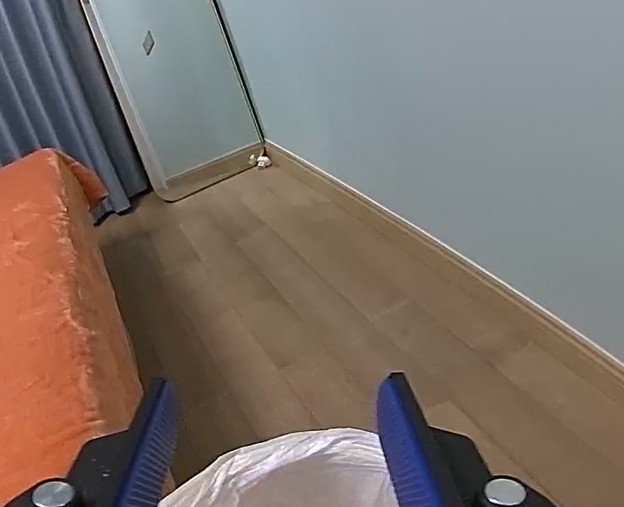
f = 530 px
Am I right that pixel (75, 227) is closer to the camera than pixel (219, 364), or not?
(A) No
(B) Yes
(B) Yes

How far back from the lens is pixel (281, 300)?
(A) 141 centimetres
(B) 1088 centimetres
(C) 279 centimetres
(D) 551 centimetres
(A) 141 centimetres

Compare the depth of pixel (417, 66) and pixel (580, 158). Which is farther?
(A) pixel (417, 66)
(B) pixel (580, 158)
(A) pixel (417, 66)

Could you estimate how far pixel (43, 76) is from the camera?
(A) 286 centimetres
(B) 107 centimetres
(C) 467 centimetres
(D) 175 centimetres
(D) 175 centimetres

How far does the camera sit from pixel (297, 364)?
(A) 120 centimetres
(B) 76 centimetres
(A) 120 centimetres

